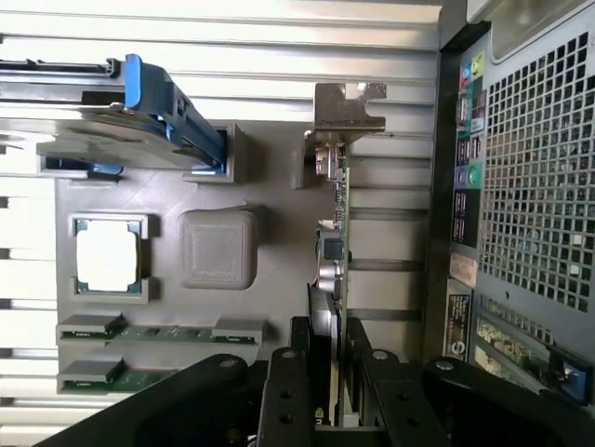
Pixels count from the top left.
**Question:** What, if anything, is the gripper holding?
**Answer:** The gripper is holding a circuit board with a metal bracket at one end.

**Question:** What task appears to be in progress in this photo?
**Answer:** Computer components appear to be in the process of being assembled into or removed from a computer.

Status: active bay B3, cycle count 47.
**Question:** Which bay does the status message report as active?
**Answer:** The status message reports bay B3 as active.

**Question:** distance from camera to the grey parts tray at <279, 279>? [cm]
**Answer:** Depth: 27.7 centimeters.

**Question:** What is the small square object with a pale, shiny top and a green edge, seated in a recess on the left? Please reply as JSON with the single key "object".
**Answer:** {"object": "computer processor"}

